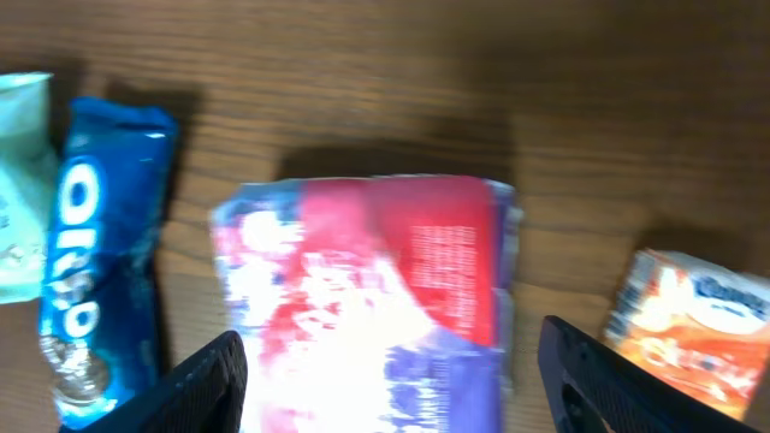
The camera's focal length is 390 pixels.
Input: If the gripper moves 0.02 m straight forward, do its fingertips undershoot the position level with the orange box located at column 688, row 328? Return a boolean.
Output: True
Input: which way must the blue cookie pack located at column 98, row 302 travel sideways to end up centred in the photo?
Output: Right.
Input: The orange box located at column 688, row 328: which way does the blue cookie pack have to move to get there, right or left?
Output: Right.
